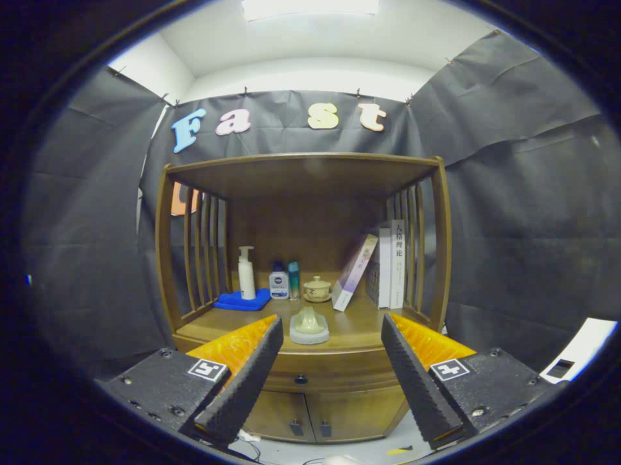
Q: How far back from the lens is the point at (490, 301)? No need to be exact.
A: About 58cm
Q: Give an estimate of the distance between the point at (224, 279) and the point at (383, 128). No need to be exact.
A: About 135cm
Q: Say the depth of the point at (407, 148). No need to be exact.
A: About 117cm
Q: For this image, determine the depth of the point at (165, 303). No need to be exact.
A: About 32cm
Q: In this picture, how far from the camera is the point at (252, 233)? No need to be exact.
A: About 67cm
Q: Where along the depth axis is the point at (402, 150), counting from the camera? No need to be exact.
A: About 116cm
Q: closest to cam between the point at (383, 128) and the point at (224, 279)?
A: The point at (224, 279)
